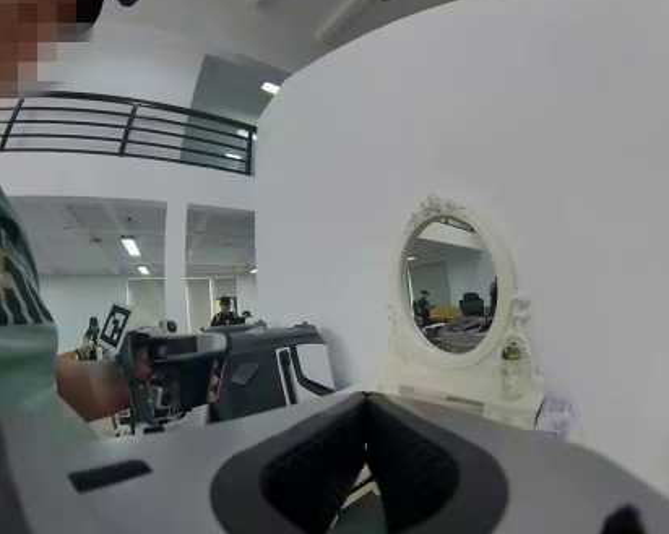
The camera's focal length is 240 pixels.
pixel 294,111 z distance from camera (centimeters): 220.5
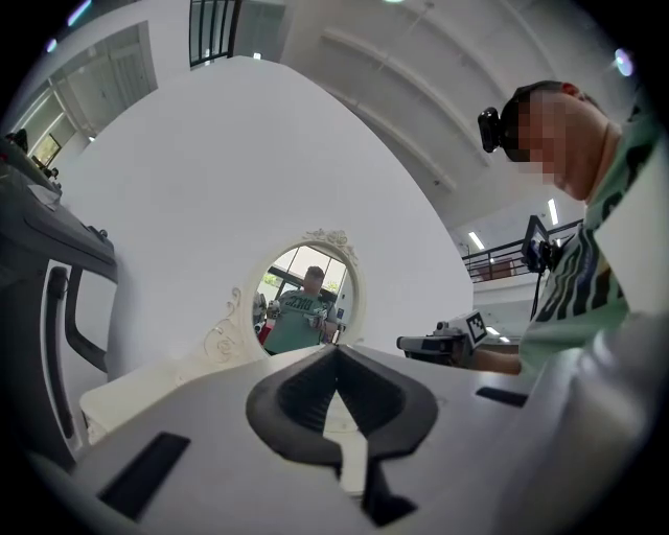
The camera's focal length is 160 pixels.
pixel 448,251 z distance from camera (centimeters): 131.8
